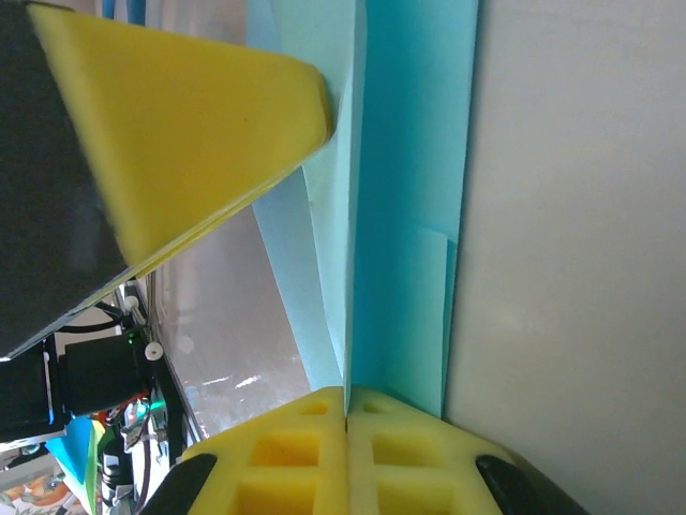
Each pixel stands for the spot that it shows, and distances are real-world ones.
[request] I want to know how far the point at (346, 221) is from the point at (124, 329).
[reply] The real-world distance between the point at (346, 221) and the point at (124, 329) is approximately 14.9 inches.
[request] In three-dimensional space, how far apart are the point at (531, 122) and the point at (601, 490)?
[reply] The point at (531, 122) and the point at (601, 490) are 2.0 inches apart.
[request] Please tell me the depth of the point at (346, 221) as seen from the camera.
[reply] The camera sees the point at (346, 221) at a depth of 3.5 inches.
